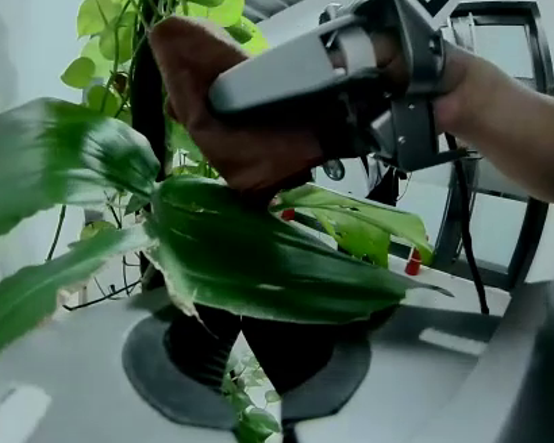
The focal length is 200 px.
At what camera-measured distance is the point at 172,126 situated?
0.33m

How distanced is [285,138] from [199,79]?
0.07 m

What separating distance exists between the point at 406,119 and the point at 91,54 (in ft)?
2.27

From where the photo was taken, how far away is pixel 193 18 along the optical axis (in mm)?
79

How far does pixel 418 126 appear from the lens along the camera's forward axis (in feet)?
0.36

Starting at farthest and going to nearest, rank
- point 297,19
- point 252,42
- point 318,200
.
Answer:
point 297,19
point 252,42
point 318,200

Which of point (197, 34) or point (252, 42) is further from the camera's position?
point (252, 42)

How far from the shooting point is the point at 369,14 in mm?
73

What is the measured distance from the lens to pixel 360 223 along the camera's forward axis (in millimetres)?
365

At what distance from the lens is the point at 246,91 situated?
0.10 metres

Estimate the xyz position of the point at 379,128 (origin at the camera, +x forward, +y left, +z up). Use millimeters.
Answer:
(118, -67, 56)

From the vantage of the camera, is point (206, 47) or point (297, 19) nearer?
point (206, 47)

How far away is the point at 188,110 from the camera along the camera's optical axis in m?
0.11

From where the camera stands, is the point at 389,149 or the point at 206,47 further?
the point at 389,149

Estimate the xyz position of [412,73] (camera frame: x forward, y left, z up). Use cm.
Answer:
(8.2, -7.6, 7.2)

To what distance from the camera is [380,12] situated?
73 mm

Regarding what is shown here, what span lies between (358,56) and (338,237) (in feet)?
1.16

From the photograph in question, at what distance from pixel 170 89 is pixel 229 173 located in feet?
0.22

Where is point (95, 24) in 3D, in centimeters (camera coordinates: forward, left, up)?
(22.3, 43.1, 45.8)

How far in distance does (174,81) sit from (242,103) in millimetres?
46

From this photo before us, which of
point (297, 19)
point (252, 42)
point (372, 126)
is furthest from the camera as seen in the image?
point (297, 19)

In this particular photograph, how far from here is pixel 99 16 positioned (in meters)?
0.21

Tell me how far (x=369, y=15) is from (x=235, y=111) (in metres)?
0.10
